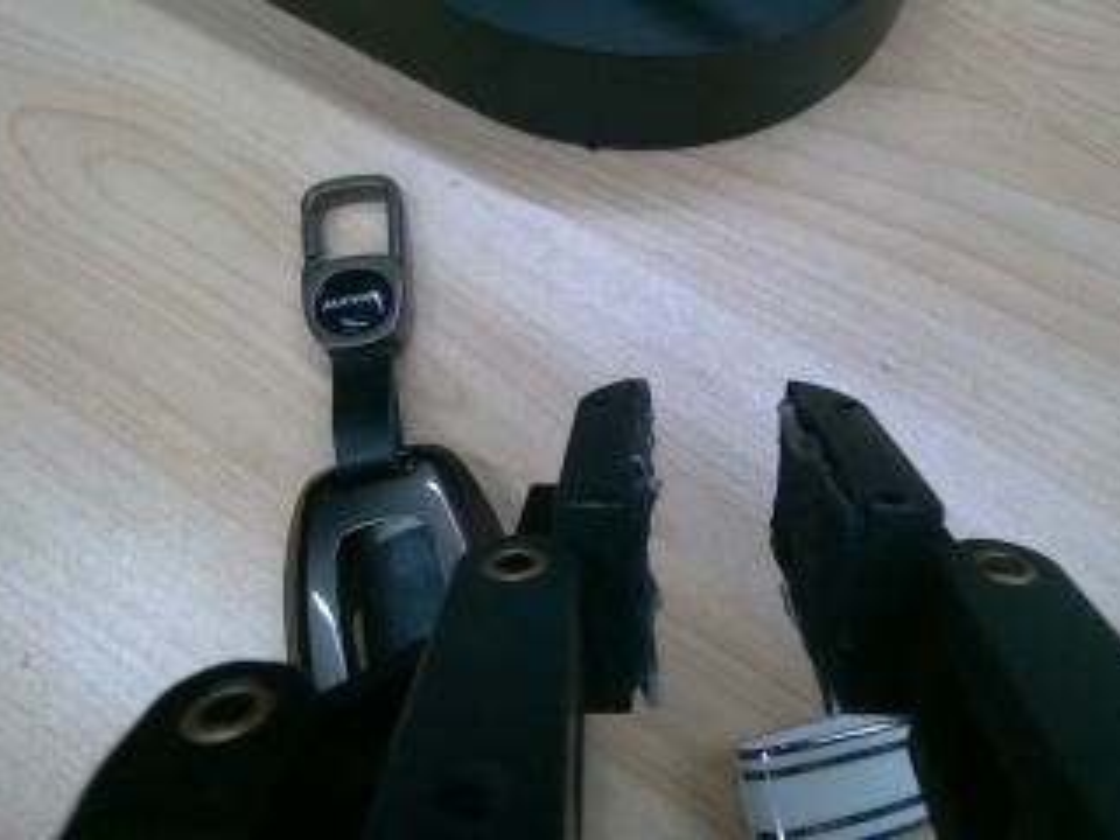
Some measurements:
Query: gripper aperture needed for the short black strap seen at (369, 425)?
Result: 0.5 inches
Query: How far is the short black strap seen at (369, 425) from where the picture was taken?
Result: 5.6 inches
